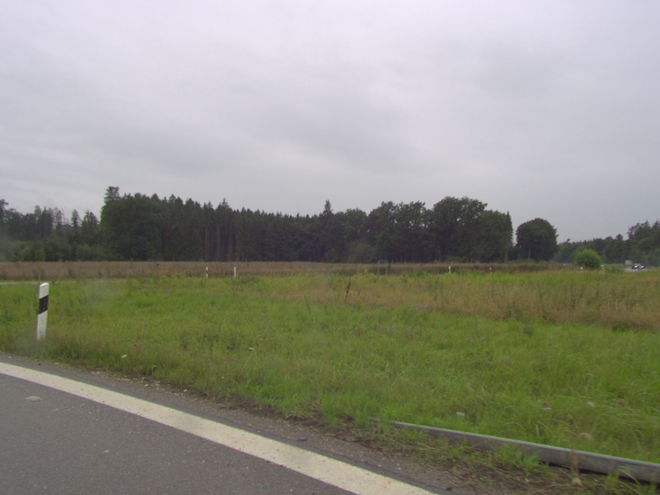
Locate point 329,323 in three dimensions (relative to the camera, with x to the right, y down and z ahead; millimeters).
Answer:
(-23, 1482, 9480)

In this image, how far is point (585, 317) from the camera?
9636 millimetres

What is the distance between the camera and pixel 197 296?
1492cm

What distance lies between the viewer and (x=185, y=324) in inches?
394

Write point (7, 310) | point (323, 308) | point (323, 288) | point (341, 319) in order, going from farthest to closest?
point (323, 288)
point (7, 310)
point (323, 308)
point (341, 319)

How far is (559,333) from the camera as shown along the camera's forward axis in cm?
818

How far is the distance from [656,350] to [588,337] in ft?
4.73

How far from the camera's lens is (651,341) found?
24.1 ft

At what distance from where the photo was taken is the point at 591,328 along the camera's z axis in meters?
8.30

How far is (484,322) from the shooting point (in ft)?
31.2

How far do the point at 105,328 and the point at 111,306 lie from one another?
9.85ft

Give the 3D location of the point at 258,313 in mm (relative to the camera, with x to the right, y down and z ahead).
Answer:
(-1678, 1508, 11075)

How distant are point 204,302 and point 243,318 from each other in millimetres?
2371

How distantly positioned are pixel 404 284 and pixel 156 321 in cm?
1201

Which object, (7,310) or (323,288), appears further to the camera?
(323,288)

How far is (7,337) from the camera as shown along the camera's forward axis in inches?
314

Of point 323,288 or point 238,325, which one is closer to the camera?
point 238,325

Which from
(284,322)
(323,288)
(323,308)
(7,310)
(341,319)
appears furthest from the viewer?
(323,288)

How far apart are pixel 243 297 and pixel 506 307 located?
7513 millimetres

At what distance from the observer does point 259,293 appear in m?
15.1

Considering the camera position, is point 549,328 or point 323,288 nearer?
point 549,328

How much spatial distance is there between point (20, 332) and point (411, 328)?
23.5ft

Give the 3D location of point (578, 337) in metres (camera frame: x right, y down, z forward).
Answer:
(3.92, 1.39, 7.55)
